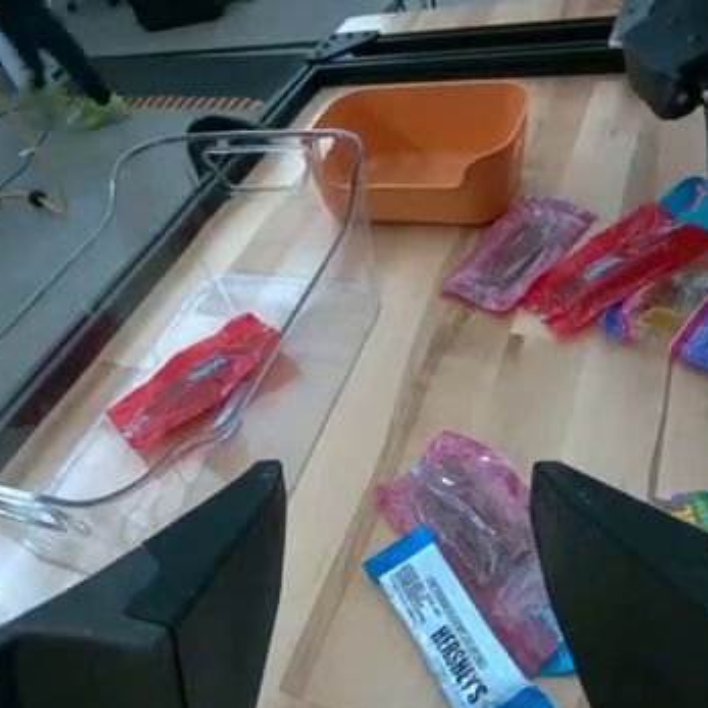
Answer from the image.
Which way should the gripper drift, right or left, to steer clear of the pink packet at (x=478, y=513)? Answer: Left
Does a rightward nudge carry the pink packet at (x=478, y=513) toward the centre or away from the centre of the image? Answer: Away from the centre
